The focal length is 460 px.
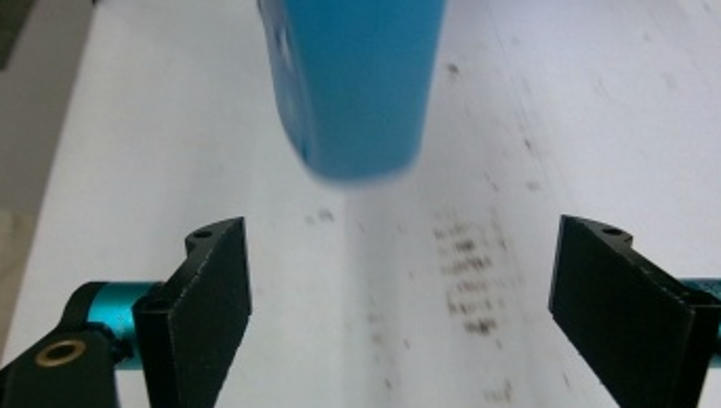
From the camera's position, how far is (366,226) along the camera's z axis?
25.8cm

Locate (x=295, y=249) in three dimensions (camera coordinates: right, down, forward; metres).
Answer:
(-0.036, 0.025, 0.250)

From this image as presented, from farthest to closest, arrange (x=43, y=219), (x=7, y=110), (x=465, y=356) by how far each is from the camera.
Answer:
(x=7, y=110)
(x=43, y=219)
(x=465, y=356)

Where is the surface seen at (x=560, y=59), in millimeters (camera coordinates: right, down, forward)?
(143, -103, 331)

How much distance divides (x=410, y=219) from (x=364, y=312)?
0.060 metres

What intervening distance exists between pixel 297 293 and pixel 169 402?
171 millimetres

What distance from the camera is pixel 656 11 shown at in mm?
363

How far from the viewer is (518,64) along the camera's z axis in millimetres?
327

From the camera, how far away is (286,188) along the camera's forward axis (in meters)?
0.268

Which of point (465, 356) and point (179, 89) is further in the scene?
point (179, 89)

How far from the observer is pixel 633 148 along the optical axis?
0.294 m

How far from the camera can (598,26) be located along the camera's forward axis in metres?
0.351

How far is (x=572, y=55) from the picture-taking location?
334mm

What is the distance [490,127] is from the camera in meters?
0.297

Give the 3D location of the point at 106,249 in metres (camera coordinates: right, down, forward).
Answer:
(-0.139, 0.025, 0.245)

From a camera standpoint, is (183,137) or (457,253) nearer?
(457,253)

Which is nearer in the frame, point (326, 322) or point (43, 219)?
point (326, 322)

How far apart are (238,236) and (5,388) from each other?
5.1 centimetres

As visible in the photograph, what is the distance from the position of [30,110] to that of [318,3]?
4.378ft

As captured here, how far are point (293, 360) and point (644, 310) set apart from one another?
0.578 ft

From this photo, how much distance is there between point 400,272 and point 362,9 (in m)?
0.184

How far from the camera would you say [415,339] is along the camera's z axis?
0.228 metres

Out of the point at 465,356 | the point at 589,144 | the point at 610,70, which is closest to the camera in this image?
the point at 465,356
